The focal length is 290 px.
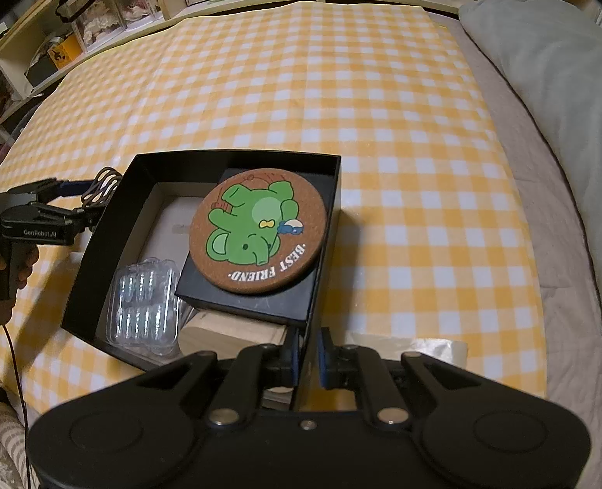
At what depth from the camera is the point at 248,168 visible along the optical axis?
0.753 ft

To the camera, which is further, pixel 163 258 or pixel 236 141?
pixel 236 141

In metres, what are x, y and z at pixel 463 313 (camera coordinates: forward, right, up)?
(0.205, 0.133, -0.055)

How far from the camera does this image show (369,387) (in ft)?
0.20

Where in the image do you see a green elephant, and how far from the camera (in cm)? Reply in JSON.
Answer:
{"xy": [260, 230], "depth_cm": 19.2}

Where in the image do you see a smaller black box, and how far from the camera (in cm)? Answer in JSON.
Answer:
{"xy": [246, 296], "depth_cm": 18.0}

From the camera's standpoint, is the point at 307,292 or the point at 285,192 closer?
the point at 307,292

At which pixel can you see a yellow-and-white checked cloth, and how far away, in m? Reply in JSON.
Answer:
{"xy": [402, 129], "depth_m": 0.291}

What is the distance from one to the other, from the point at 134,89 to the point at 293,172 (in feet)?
1.34

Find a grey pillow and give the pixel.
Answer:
(545, 71)

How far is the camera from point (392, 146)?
0.28 meters

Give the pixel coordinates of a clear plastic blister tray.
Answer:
(143, 303)

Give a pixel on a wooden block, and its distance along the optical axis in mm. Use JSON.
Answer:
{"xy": [231, 334], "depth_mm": 174}

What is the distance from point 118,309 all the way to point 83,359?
0.09 metres

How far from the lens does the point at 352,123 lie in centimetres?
30.1

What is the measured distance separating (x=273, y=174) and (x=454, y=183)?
0.588 ft

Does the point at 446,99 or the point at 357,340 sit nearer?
the point at 357,340

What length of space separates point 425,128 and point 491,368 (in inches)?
10.11

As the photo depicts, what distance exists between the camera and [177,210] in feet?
0.93

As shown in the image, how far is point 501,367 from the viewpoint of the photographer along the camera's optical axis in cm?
18.0

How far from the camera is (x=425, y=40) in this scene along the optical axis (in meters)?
0.37

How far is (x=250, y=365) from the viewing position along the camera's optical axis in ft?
0.25

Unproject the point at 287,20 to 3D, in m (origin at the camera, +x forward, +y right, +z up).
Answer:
(0.418, -0.030, 0.419)
